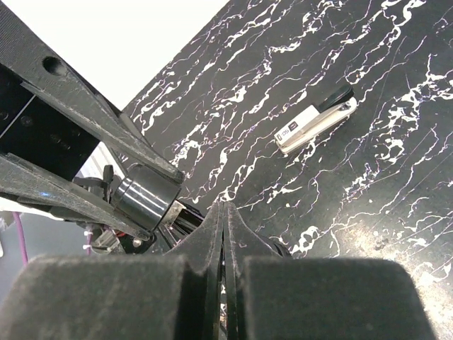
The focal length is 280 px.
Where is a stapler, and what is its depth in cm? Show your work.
Pixel: (316, 118)
Endpoints: (277, 143), (352, 96)
Span in pixels = sqrt((352 - 277)**2 + (143 - 96)**2) = 89 px
Real span ~ 14.2 cm
Distance from the camera = focal length * real span / span in pixels = 280 * 14.2 / 89 = 44.7 cm
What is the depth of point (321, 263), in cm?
3.4
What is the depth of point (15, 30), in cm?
12.1
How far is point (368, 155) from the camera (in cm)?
44.5
